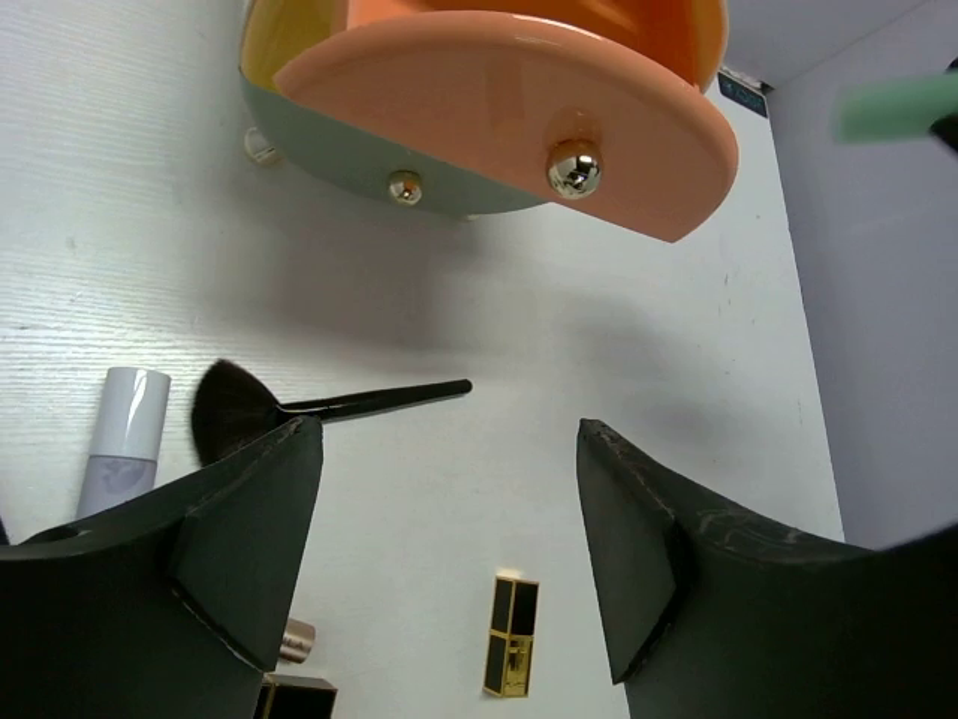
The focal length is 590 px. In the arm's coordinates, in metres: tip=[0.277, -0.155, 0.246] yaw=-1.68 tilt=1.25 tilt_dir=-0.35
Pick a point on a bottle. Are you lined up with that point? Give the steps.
Bottle: at (898, 108)
Where the gripper would land if lowered vertically: (225, 487)
Gap right in the image ≈ 0.231 m
Gap up in the image ≈ 0.177 m
Image right, in the arm's axes = (cos(yaw), sin(yaw)) = (cos(-1.68), sin(-1.68)) = (-0.109, -0.994)
Image up, in the arm's axes = (-sin(yaw), cos(yaw)) = (0.994, -0.109)
Move = gap right · image right + gap up · image up = 0.231 · (-0.109, -0.994) + 0.177 · (0.994, -0.109) = (0.151, -0.249) m
Goal = tip + move = (0.277, -0.155) + (0.151, -0.249) = (0.428, -0.404) m
Distance to move = √(0.151² + (-0.249)²) = 0.291 m
Lined up (within 0.02 m)? 0.291 ≥ 0.02, so no
